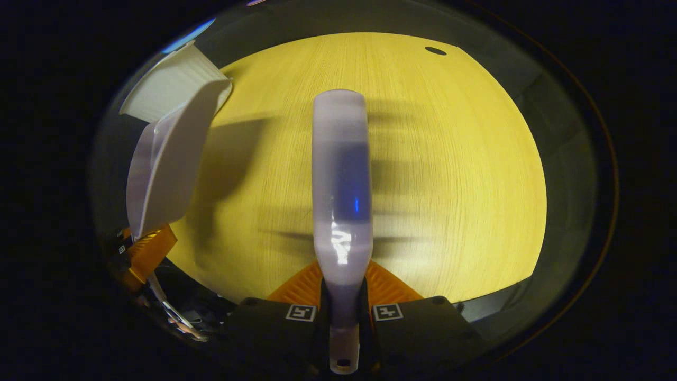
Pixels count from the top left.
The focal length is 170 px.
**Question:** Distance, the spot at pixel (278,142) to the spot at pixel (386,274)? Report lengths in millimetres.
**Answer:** Around 193 mm.

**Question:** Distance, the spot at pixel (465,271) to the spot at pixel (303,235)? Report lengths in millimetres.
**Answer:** Around 188 mm.

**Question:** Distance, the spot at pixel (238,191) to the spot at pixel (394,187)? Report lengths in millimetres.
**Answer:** Around 184 mm.

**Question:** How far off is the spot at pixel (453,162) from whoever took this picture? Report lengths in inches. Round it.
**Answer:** Around 6 in.

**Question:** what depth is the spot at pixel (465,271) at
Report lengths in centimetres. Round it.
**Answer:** Around 13 cm.

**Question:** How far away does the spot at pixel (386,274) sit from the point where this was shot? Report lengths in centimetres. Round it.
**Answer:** Around 11 cm.

